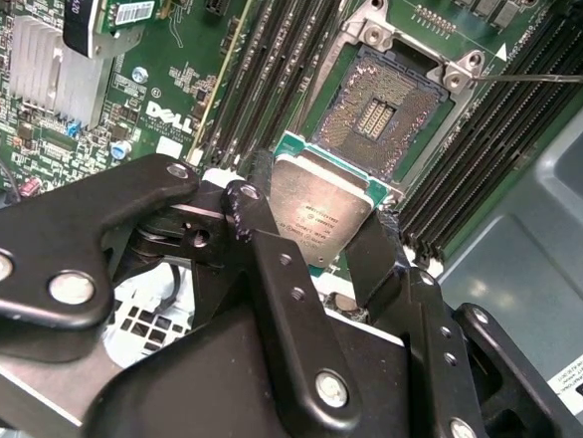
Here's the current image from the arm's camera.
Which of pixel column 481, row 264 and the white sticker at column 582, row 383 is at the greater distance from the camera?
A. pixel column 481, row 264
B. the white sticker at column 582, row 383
A

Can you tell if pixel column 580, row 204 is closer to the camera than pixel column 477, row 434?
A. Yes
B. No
B

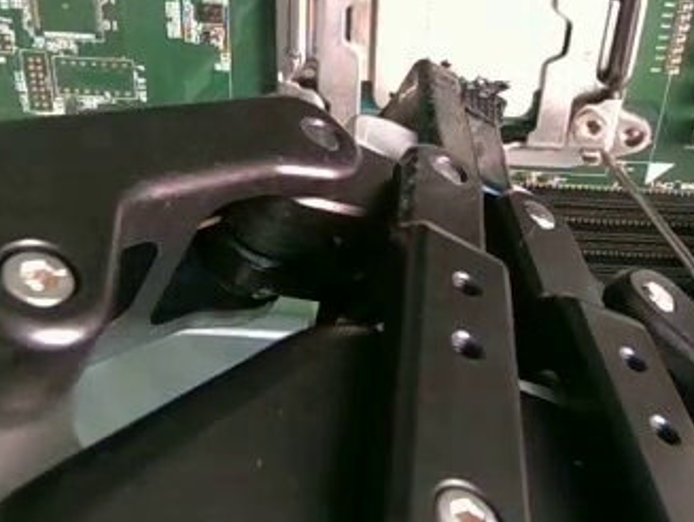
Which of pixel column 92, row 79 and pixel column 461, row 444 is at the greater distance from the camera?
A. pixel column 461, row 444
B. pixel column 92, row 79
B

